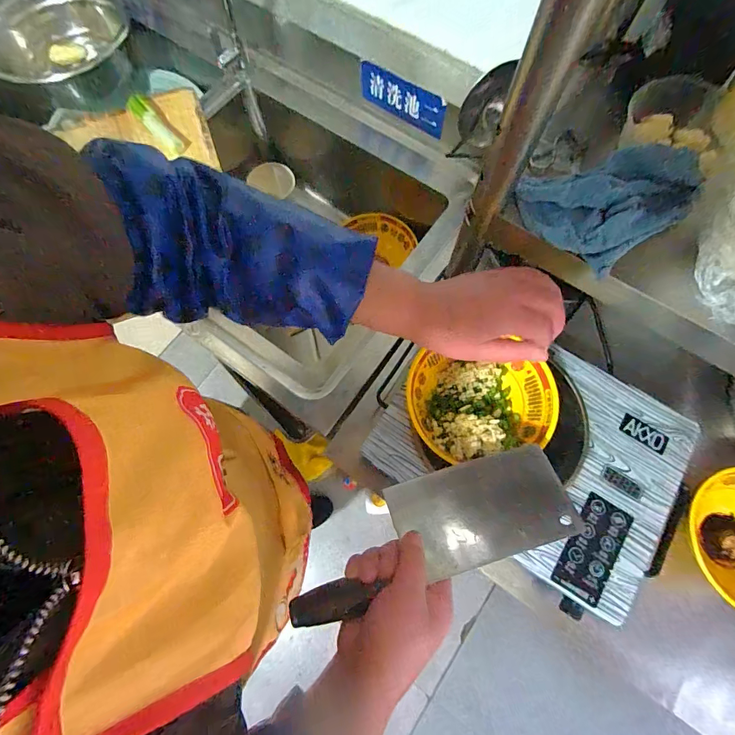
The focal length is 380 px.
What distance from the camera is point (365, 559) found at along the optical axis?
33.5cm

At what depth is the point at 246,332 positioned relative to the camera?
61.2 cm

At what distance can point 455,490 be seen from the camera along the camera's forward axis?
0.376 m

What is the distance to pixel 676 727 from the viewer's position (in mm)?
1023

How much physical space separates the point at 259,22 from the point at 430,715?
1.724 metres

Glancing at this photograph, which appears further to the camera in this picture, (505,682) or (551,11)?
(505,682)

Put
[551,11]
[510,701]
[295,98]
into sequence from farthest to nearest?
[510,701]
[295,98]
[551,11]

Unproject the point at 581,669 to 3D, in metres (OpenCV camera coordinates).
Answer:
(0.618, 0.870, 1.106)

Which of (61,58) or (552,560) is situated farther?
(61,58)

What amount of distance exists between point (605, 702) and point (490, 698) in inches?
12.48

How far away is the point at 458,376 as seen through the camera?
0.473 m

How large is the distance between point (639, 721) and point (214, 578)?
1467 millimetres

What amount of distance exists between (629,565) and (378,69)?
0.838m

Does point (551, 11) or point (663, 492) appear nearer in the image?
point (551, 11)

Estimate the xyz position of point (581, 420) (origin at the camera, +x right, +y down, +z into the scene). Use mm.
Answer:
(280, 69, 501)

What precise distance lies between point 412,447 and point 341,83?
69.1 centimetres

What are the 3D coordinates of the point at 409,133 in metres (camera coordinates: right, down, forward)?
(0.080, -0.442, 0.724)

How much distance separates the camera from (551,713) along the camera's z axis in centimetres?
109.8

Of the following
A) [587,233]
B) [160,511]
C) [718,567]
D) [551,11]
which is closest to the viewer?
[160,511]

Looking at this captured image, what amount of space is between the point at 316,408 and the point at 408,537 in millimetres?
278

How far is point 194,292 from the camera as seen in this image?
0.309 m

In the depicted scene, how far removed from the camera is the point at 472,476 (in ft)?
1.258

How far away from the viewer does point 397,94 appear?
0.685 m
